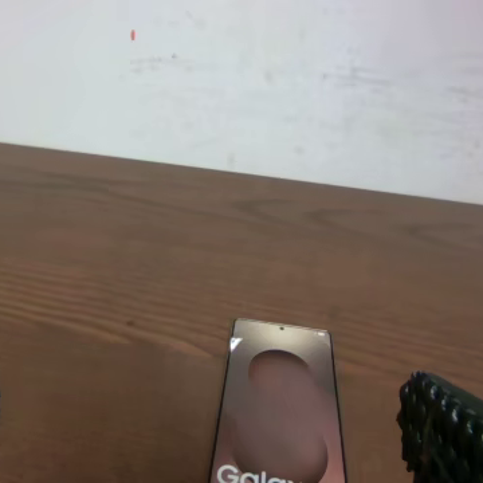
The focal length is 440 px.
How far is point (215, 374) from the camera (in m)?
0.307
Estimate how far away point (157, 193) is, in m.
0.541
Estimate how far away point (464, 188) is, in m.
0.563
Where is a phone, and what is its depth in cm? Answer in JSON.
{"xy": [279, 442], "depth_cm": 25.7}
